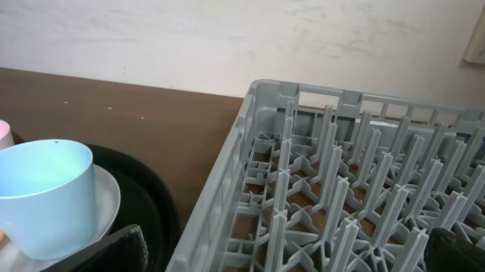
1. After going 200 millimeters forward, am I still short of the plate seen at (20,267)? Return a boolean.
False
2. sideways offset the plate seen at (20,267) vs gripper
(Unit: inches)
The lateral move that lines the hand up with the plate seen at (20,267) is 9 inches to the left.
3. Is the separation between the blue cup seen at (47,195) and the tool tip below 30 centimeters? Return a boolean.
True
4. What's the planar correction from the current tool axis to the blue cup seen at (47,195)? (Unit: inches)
The sideways and vertical offset from the gripper's axis to the blue cup seen at (47,195) is 7 inches to the left and 2 inches down.
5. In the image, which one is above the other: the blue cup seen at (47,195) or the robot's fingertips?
In the image, the blue cup seen at (47,195) is above the robot's fingertips.
